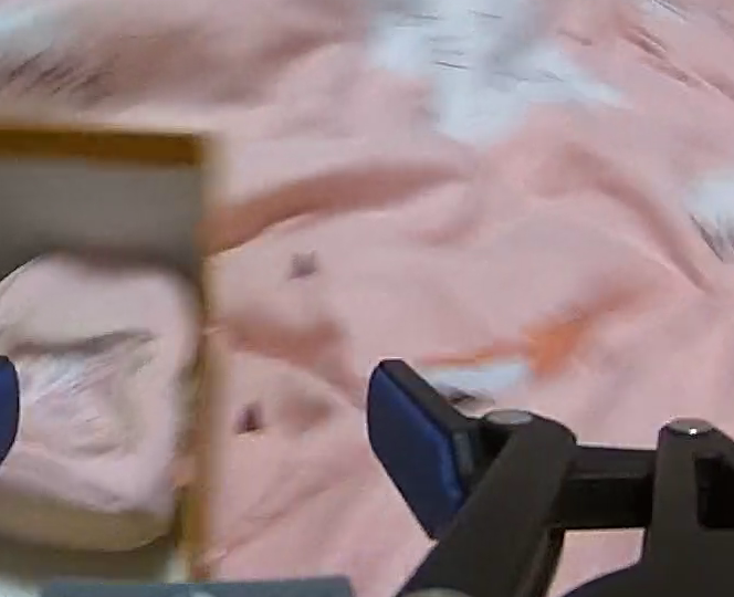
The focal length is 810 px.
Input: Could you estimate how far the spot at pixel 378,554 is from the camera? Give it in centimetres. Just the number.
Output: 23.6
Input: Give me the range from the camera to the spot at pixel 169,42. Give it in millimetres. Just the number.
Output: 440
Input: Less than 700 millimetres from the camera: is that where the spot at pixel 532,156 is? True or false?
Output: true
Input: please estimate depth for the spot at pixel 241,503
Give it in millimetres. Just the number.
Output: 284
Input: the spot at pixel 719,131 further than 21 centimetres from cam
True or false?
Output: true
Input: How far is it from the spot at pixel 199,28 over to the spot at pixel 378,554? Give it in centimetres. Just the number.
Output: 32.1
